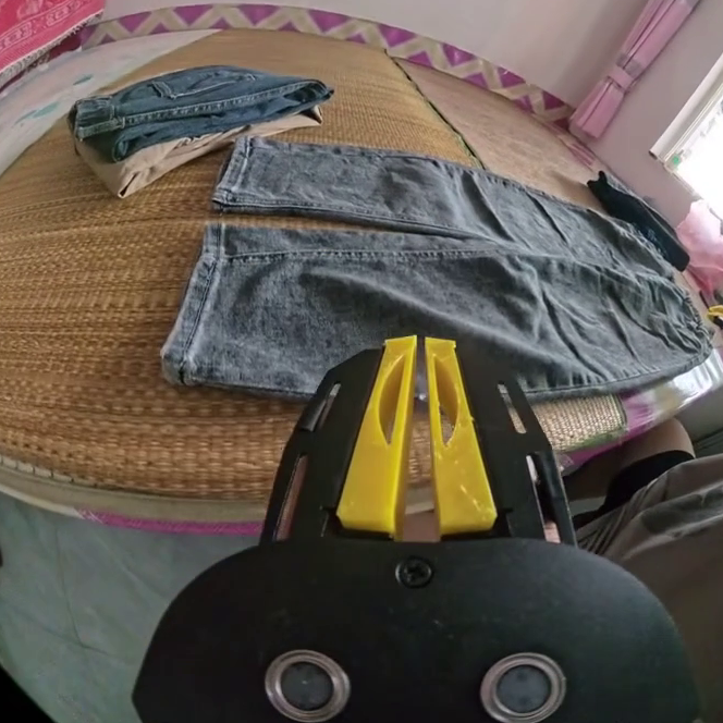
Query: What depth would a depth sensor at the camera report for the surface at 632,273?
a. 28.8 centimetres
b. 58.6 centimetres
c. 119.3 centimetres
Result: b. 58.6 centimetres
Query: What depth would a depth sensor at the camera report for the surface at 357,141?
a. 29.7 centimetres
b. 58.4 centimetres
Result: b. 58.4 centimetres
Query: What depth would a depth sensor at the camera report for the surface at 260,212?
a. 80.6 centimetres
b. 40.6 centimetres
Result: b. 40.6 centimetres
